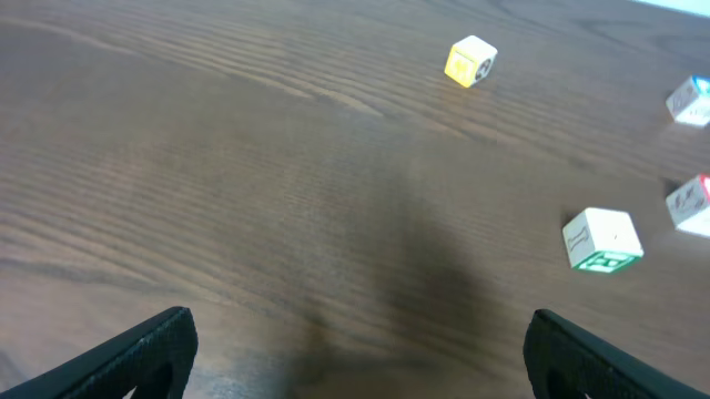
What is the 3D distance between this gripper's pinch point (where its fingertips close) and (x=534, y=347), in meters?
0.05

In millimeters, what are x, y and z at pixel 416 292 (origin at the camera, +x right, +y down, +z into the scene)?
(36, 56, 220)

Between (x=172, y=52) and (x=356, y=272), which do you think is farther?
(x=172, y=52)

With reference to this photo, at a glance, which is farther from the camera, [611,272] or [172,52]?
[172,52]

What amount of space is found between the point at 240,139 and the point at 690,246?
343mm

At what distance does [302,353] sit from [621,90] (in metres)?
0.40

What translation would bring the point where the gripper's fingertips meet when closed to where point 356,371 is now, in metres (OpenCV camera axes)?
(0.000, 0.058, 0.096)

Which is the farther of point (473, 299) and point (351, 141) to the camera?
point (351, 141)

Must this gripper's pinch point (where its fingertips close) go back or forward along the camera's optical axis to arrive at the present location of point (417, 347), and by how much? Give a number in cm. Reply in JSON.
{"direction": "forward", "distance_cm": 10.7}

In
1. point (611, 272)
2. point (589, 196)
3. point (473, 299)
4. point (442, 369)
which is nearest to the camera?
point (442, 369)

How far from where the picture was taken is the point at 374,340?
0.662ft

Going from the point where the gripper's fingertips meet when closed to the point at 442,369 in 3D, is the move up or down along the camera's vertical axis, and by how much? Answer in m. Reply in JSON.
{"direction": "down", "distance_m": 0.059}

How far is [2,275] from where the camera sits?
7.85 inches

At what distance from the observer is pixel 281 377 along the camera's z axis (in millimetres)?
187

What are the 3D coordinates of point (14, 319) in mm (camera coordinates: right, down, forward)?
(-181, 63, 188)

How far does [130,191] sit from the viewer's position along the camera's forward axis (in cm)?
23.7

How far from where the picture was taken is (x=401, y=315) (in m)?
0.21

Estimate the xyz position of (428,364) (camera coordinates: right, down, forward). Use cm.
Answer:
(3.9, 9.0, 19.8)

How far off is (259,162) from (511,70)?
26.9cm

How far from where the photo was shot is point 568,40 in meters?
0.41

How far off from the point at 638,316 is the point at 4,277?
0.38 meters

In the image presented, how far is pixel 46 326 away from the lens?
188 millimetres

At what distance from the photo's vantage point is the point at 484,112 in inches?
12.60

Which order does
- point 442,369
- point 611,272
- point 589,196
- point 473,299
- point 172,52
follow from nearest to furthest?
point 442,369, point 473,299, point 611,272, point 589,196, point 172,52

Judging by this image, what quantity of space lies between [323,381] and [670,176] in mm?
325

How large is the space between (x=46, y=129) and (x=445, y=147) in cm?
29.8

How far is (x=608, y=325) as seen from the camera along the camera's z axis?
0.727 ft
